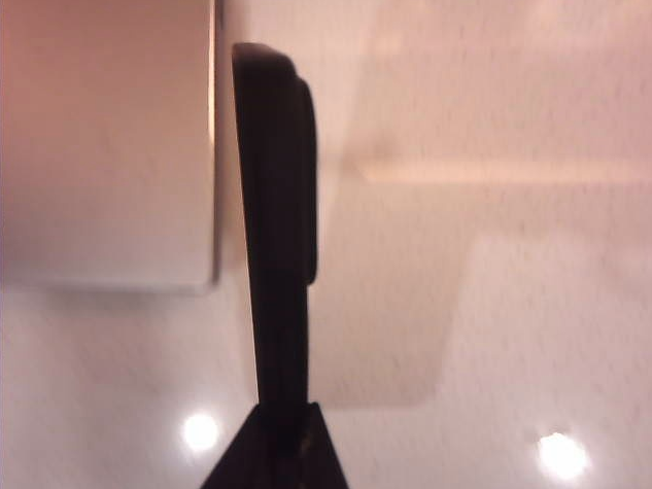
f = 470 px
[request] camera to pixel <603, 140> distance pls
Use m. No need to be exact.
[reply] 0.20 m
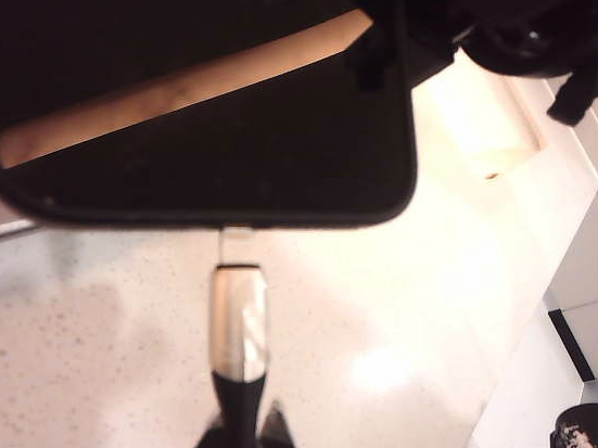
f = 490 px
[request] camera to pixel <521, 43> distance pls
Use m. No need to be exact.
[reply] 0.14 m
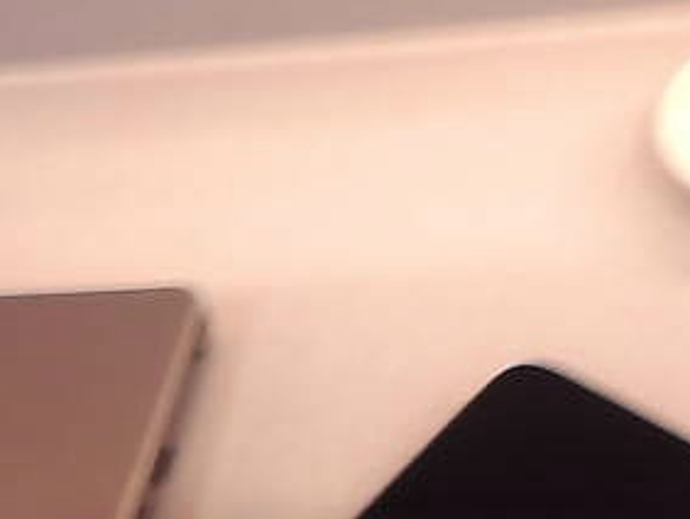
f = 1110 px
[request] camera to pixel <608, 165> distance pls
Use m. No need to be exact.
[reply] 0.40 m
